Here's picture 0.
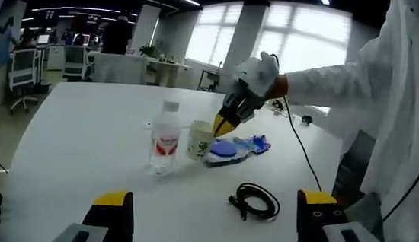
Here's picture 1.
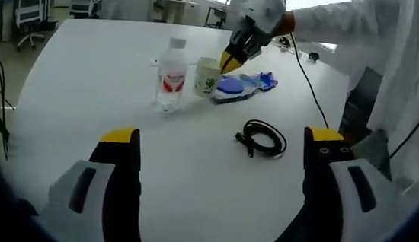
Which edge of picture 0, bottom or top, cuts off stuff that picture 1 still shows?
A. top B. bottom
B. bottom
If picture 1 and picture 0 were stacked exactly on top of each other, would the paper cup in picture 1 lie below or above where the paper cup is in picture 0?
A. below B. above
B. above
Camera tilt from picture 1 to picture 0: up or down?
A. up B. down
A. up
